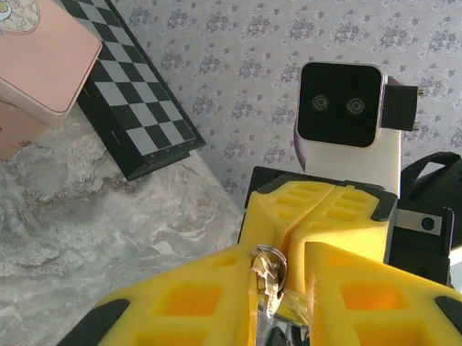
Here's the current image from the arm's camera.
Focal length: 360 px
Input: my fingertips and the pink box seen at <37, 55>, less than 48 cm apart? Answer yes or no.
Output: Yes.
